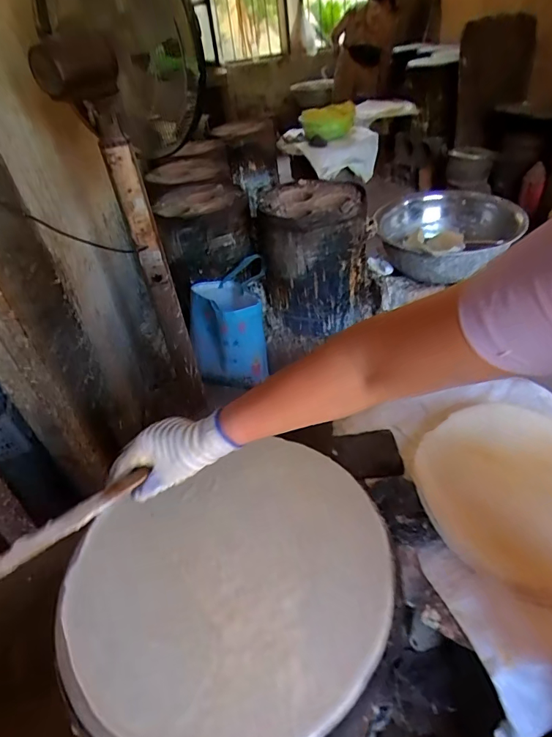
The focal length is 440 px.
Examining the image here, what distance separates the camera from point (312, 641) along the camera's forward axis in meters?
0.437

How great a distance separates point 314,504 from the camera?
567 millimetres

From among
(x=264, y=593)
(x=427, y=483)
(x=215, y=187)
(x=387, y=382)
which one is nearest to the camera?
(x=387, y=382)

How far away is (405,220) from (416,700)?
1.647m

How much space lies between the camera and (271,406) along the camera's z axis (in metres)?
0.471

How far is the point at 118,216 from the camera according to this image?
5.165 feet

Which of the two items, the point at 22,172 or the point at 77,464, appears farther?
the point at 77,464

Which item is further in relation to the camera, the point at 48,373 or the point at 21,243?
the point at 48,373

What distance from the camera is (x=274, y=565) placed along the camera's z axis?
508 mm

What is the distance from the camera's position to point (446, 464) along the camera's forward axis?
819 mm

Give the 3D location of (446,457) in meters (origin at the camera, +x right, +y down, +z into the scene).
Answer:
(0.320, 0.167, 0.829)

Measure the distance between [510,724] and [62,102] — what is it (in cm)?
137.8

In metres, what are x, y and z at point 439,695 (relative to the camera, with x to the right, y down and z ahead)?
(0.379, 0.756, 1.024)

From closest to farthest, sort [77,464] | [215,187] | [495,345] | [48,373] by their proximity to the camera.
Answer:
[495,345] < [48,373] < [77,464] < [215,187]

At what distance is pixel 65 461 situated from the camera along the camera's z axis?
1.479 m

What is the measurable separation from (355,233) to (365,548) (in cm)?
118.7

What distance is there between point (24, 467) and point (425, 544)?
1.283 metres

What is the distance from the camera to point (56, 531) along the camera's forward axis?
18.66 inches

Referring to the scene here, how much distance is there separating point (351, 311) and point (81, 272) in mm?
926

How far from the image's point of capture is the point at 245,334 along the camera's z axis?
1501mm

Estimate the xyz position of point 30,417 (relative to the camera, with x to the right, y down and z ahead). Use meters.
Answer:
(-0.736, 0.146, 1.326)

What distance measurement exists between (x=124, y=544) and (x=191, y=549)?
0.089 metres

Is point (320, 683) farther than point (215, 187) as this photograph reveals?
No
